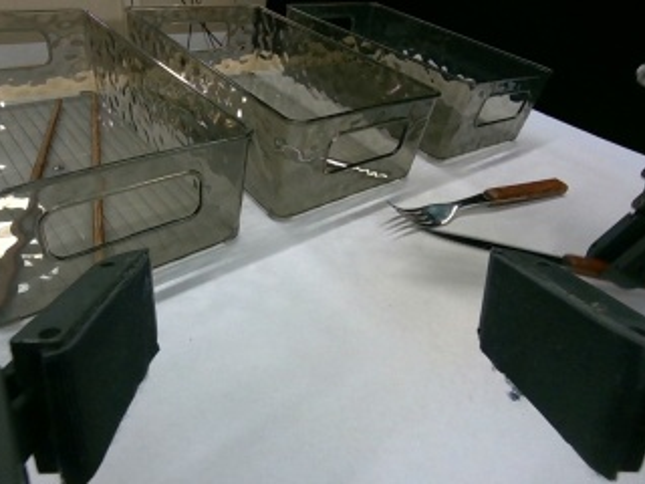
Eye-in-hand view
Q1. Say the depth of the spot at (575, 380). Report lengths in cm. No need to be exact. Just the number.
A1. 7

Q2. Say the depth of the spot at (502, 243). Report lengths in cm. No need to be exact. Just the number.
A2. 34

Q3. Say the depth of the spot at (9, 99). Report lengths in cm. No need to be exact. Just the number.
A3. 37

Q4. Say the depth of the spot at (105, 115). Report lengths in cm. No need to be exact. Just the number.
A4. 38

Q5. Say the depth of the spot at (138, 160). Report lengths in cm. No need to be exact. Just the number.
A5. 20

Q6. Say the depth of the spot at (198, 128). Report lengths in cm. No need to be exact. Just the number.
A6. 28

